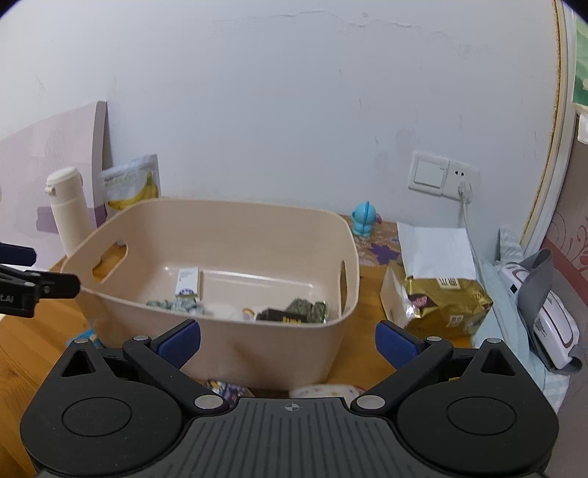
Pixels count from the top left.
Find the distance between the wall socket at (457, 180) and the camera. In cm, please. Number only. 52
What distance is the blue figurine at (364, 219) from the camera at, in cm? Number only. 50
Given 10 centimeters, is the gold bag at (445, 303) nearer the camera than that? No.
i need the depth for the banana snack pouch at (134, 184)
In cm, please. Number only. 42
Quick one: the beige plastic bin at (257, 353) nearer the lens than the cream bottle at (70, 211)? Yes.
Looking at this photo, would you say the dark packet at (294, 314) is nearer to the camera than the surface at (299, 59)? Yes.
